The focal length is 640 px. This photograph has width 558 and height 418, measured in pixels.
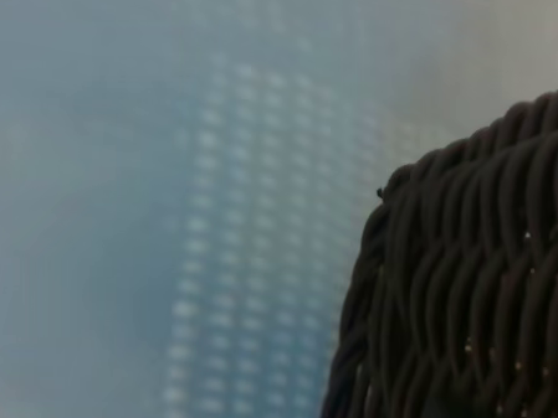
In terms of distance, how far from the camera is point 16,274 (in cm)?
15.4

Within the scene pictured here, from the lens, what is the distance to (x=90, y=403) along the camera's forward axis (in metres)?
0.17

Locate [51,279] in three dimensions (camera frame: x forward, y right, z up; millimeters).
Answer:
(160, -57, -18)

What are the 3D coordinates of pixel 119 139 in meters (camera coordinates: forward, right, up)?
(0.170, -0.042, 0.018)

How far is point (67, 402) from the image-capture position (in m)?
0.16

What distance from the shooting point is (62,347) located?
0.530 ft

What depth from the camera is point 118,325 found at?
0.563 ft

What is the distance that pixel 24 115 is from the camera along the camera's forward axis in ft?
0.51

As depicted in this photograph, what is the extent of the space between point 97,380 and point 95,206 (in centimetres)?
4.6

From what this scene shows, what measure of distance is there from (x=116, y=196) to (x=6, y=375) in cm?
5.2

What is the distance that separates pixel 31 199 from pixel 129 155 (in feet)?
0.09

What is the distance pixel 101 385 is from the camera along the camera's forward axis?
16.8 cm

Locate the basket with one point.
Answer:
(501, 351)

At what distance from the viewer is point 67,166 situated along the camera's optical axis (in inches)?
6.41
